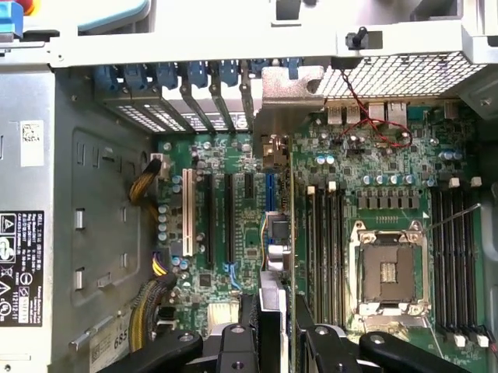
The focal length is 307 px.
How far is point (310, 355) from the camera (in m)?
0.088
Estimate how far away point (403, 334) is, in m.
0.296
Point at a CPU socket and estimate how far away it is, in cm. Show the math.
Position in the image: (385, 268)
Endpoints: (388, 230), (388, 317)
Span in the image = 317 - 230 = 87 px
Physical span ≈ 8.5 cm
Depth = focal length · physical span / span in the image = 307 · 8.5 / 87 = 30.0 cm
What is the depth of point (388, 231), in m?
0.297
